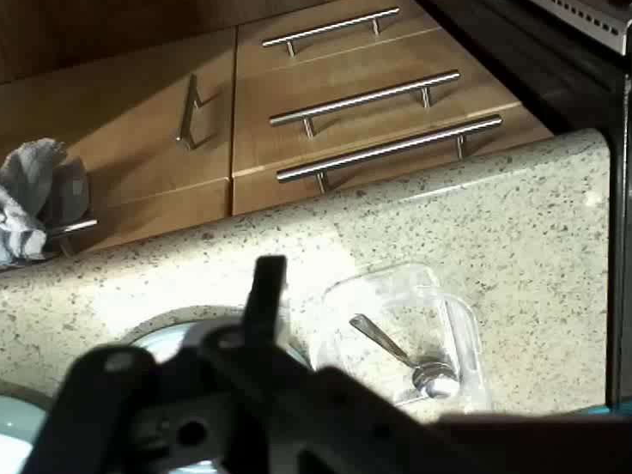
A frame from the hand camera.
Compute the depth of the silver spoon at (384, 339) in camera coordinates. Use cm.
About 53.5 cm.

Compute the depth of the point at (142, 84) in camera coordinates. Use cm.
About 97.6 cm.

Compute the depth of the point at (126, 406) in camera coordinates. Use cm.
About 9.9 cm.

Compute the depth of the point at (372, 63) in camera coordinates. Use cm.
About 80.8 cm.

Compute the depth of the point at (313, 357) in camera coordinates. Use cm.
About 54.7 cm.

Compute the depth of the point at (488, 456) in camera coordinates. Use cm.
About 8.8 cm.

